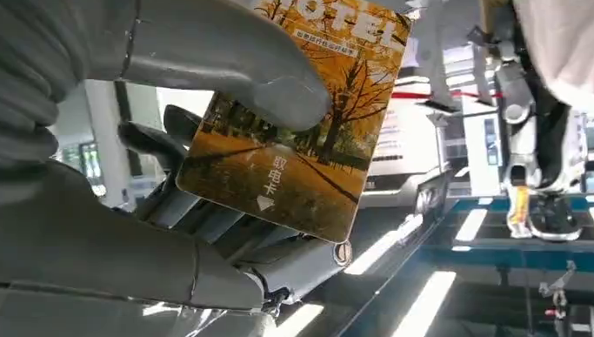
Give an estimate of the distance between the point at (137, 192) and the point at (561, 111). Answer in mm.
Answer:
Approximately 3087mm
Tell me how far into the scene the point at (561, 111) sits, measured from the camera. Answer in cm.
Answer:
Approximately 157.5cm
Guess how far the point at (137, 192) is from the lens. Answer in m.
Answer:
Approximately 3.300m
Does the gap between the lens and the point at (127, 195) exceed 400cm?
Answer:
No
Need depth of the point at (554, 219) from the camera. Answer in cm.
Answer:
Approximately 175.4cm
